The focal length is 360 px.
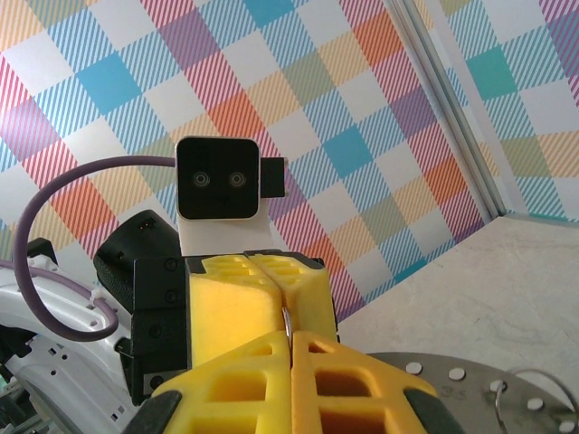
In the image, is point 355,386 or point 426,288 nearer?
point 355,386

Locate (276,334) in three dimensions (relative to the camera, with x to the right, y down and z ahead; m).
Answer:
(-0.002, 0.029, 0.087)

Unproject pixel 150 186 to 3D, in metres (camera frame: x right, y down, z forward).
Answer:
(-0.269, -0.063, 0.709)

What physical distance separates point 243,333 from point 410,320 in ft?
1.965

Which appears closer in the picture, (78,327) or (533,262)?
(78,327)

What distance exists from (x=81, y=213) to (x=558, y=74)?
0.863 metres

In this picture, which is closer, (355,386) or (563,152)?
(355,386)

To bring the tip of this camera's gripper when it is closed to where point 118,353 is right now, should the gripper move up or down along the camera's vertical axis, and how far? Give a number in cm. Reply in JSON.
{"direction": "down", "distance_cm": 7.5}

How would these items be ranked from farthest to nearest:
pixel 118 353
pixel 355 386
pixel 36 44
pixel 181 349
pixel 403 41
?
pixel 403 41, pixel 36 44, pixel 118 353, pixel 181 349, pixel 355 386

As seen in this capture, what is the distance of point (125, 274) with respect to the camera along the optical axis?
23.9 cm

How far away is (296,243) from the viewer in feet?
2.546

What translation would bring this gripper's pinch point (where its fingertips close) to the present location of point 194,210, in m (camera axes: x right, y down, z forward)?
(-0.046, -0.039, 0.083)

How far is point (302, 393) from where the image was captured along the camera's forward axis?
6.3 centimetres

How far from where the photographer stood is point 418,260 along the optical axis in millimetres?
836

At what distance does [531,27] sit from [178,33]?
0.606m

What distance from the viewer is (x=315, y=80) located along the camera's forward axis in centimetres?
73.9

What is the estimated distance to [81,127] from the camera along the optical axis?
672 millimetres

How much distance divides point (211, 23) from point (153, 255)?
60.4 cm

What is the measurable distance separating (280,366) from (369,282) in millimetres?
779

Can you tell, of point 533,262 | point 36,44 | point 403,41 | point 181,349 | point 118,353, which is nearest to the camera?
point 181,349

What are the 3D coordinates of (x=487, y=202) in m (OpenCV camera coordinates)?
(0.474, -0.036, 0.830)

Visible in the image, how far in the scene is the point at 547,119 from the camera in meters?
0.604

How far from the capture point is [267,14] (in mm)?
706

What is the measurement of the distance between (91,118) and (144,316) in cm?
64.1

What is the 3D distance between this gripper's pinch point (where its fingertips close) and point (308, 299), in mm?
20

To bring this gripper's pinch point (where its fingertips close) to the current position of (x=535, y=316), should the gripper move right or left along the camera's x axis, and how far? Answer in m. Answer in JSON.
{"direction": "right", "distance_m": 0.352}

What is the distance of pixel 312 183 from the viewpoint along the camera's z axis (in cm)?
76.4
